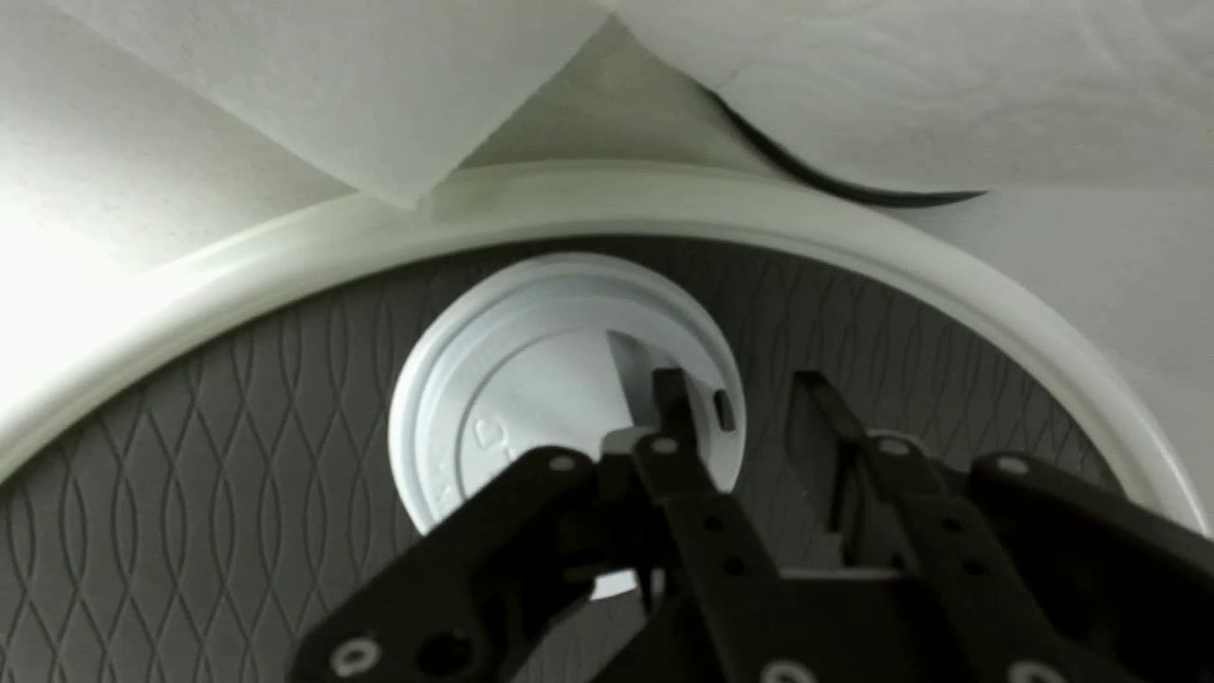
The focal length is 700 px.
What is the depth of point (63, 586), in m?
0.162
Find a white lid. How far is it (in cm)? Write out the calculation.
Pixel: (541, 380)
Endpoints: (390, 408), (734, 359)
Size in pixels = √((734 - 390)² + (408 - 359)²) = 347 px
True size ≈ 8.4 cm
Distance = focal length × true size / size in pixels = 700 × 8.4 / 347 = 16.9 cm
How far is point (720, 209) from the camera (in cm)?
17.4
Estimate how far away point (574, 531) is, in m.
0.116
